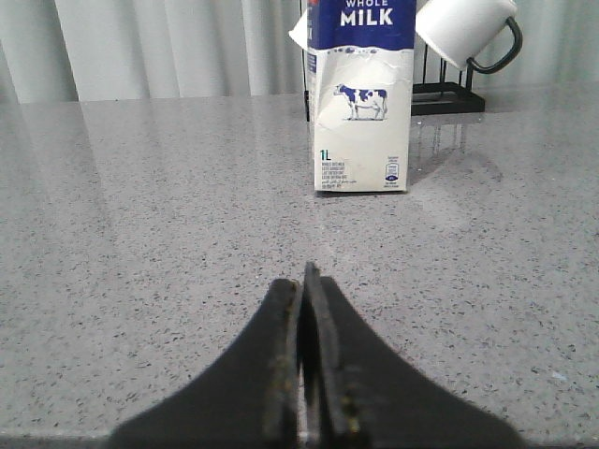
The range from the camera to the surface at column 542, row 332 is 0.220 m.
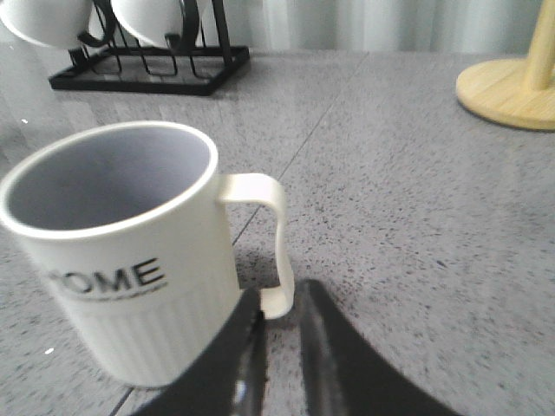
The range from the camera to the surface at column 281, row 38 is 0.600 m.
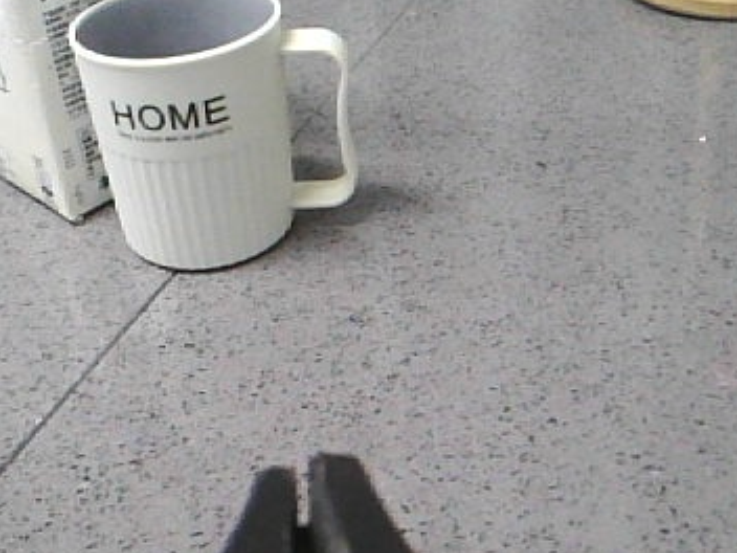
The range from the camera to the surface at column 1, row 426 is 0.359 m.
